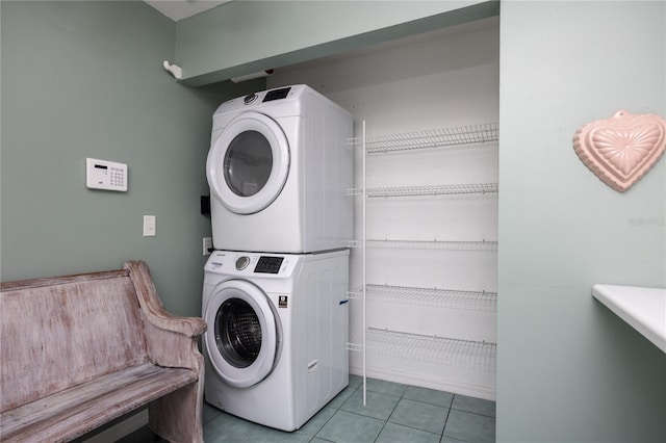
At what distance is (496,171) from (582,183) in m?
0.94

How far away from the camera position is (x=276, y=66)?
6.76ft

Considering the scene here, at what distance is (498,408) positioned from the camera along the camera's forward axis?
1431 millimetres

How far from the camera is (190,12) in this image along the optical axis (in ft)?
7.04

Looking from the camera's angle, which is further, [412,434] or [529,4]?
[412,434]

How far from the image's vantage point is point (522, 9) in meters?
1.39

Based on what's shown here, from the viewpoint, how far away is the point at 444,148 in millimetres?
2393

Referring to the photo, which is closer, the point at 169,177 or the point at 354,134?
the point at 169,177

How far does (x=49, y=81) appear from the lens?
1.59 meters

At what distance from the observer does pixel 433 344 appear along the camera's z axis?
242 cm

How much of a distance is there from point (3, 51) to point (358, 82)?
6.76 feet

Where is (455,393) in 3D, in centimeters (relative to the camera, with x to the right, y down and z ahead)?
(84, 118, 237)

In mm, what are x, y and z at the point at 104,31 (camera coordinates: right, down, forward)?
(-1194, -992, 1804)

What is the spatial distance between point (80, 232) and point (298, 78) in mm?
2023

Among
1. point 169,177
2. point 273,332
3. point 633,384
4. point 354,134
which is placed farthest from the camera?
point 354,134

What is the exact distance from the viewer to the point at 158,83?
211 centimetres

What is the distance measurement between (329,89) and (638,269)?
232cm

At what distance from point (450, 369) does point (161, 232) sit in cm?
213

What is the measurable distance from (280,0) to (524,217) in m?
1.67

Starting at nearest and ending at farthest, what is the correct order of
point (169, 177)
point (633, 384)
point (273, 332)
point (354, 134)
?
point (633, 384), point (273, 332), point (169, 177), point (354, 134)

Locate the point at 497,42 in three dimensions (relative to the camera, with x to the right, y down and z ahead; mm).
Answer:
(1084, -1179, 2268)

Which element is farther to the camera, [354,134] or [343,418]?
[354,134]

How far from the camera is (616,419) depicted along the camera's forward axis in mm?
1282
